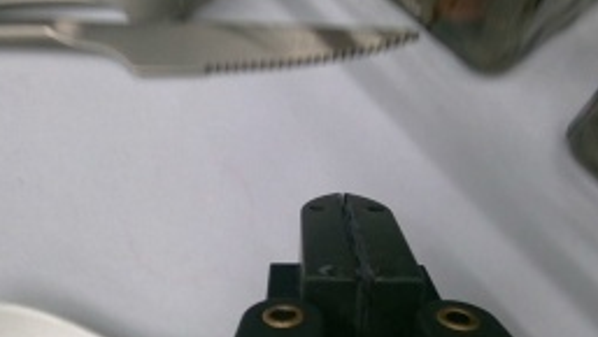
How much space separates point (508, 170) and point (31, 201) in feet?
0.479

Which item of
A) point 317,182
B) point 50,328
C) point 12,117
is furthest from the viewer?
point 12,117

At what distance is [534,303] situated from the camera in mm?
130

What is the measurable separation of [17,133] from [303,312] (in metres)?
0.144

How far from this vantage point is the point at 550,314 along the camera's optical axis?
0.421ft

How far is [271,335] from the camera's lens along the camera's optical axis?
2.49 inches

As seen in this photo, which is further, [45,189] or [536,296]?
[45,189]

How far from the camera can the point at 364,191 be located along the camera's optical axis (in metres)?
0.148

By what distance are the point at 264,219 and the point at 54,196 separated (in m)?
0.068

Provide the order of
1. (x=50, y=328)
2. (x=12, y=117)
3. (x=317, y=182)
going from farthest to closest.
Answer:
(x=12, y=117) > (x=317, y=182) > (x=50, y=328)

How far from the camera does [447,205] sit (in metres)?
0.144

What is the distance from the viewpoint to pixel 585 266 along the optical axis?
13.3 cm

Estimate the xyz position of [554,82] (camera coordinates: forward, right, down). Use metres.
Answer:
(0.158, 0.079, -0.026)

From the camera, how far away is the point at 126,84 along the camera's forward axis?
0.572 feet

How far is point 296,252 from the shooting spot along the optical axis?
142mm

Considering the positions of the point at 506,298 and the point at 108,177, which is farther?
the point at 108,177

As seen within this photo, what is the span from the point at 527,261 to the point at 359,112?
2.56 inches

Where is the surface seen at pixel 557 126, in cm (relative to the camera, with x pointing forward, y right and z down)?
(15.2, 7.7, -1.2)

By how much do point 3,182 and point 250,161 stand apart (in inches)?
3.21

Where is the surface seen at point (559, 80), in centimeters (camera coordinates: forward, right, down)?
(15.8, 8.0, -2.7)

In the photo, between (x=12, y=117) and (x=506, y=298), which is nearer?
(x=506, y=298)

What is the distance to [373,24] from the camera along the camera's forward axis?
17.4cm

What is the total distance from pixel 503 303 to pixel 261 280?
6.5cm
